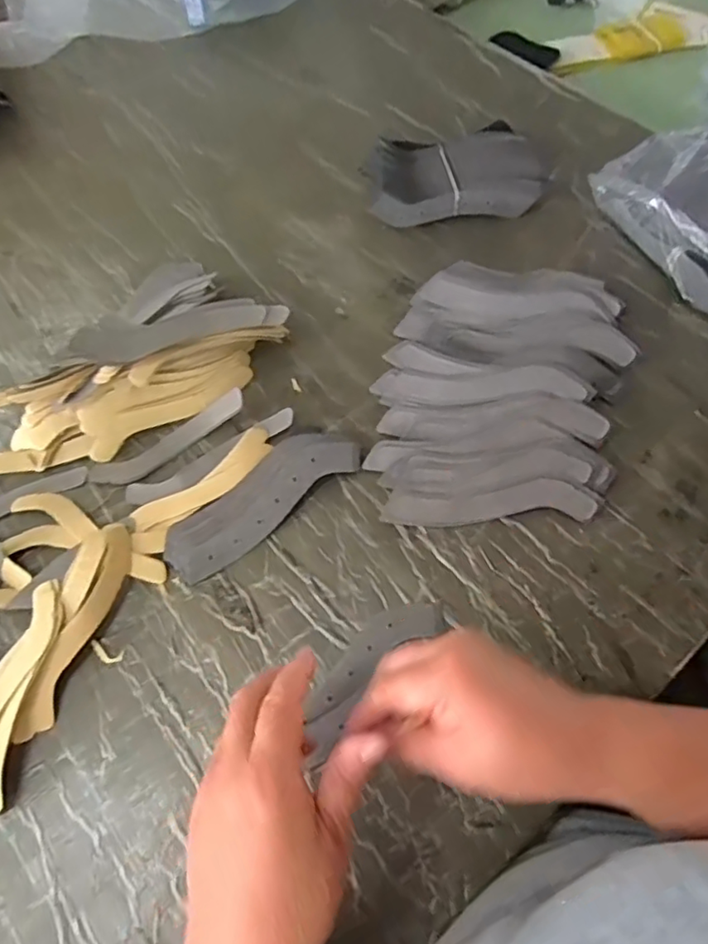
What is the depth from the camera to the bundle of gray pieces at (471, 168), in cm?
60.9
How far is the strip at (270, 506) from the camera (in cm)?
46.9
